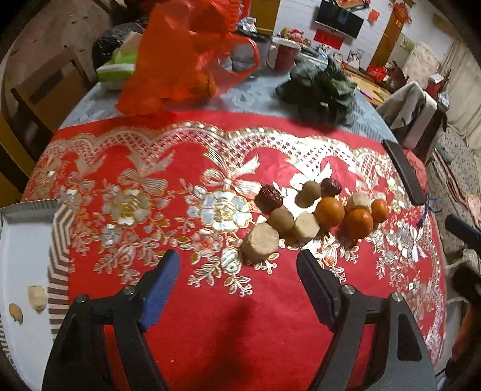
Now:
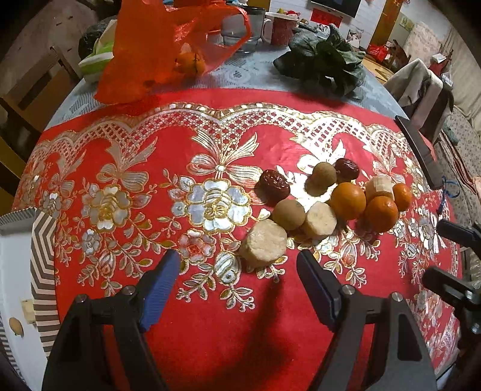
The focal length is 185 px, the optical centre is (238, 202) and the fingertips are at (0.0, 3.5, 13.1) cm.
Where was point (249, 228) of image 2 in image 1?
[249, 230]
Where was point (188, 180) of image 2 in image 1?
[200, 189]
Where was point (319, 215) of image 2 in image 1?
[305, 222]
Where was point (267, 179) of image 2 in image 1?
[265, 192]
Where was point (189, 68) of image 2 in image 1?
[202, 90]
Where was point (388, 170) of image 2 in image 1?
[370, 188]
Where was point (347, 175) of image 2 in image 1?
[331, 191]
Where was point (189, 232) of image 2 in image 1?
[201, 231]
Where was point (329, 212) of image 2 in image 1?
[314, 220]
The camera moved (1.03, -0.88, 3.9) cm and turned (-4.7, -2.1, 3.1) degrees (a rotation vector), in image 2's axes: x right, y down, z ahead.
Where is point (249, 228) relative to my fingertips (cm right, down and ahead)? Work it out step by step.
Match in image 1: (249, 230)
Lens distortion: small
Corrected for the turn = (249, 230) rotated by (4.7, 2.1, -3.1) degrees = (257, 214)
Disparity in y = 214 − 228 = -14 px
Pixels from centre = 214 − 202 = 12 px
Depth = (focal length × move down − pixels from centre × move ahead) / disparity = (185 × (-0.88) − 12 × 3.9) / (-14) = (-162.8 − 46.8) / (-14) = -209.6 / (-14) = 15.0 cm
Right of the camera = (x − centre x) × depth / focal length = (249 − 238) × 15.0 / 185 = 0.9 cm
Down from the camera = (y − centre y) × depth / focal length = (228 − 202) × 15.0 / 185 = 2.1 cm
From the fingertips = (right, down, depth) − fingertips = (0.9, 2.1, 15.0) − (0.0, 3.5, 13.1) = (0.9, -1.4, 1.9) cm
Between the fingers? no
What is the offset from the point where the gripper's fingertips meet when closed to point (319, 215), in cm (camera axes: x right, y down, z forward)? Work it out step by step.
Match in image 1: (305, 222)
Lens distortion: small
Corrected for the turn = (305, 222) rotated by (4.7, 2.1, -3.1) degrees = (313, 203)
Disparity in y = 203 − 215 = -12 px
Pixels from centre = 203 − 202 = 1 px
Depth = (focal length × move down − pixels from centre × move ahead) / disparity = (185 × (-0.88) − 1 × 3.9) / (-12) = (-162.8 − 3.9) / (-12) = -166.7 / (-12) = 13.9 cm
Right of the camera ≈ 6.5 cm
Down from the camera ≈ 1.1 cm
From the fingertips = (right, down, depth) − fingertips = (6.5, 1.1, 13.9) − (0.0, 3.5, 13.1) = (6.5, -2.4, 0.8) cm
Between the fingers? no
